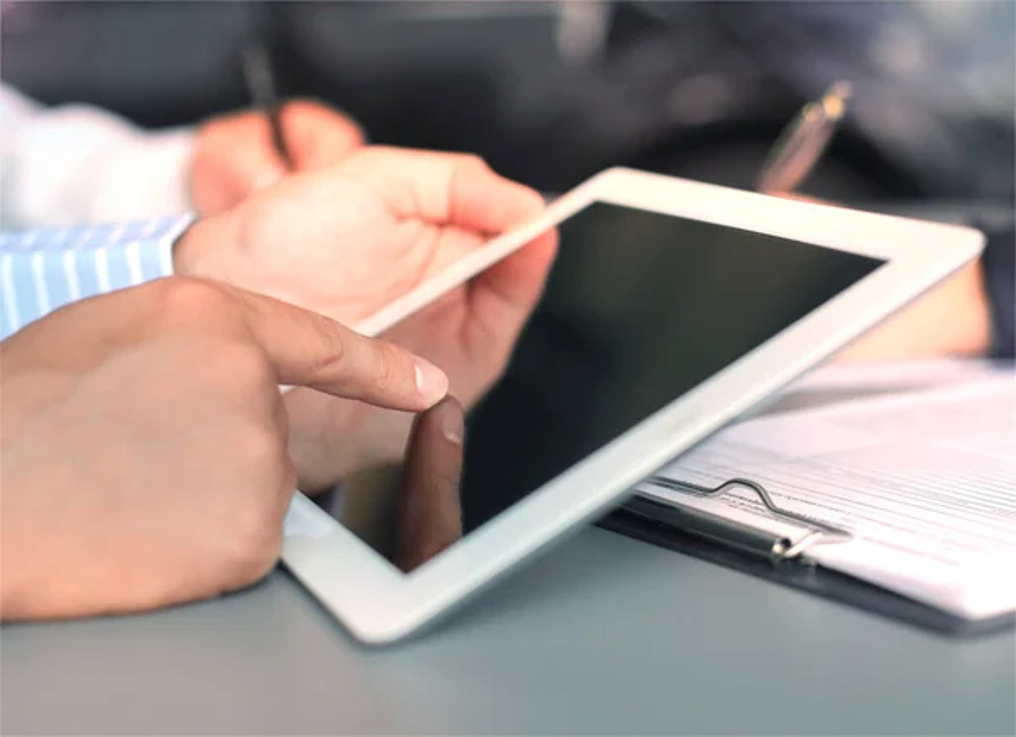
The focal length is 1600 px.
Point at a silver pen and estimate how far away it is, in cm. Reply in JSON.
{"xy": [803, 141], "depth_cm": 78.2}
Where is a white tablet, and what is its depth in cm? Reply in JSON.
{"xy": [629, 368], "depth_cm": 47.5}
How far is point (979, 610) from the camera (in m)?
0.417
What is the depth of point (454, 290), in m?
0.590
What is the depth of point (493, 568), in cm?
41.9
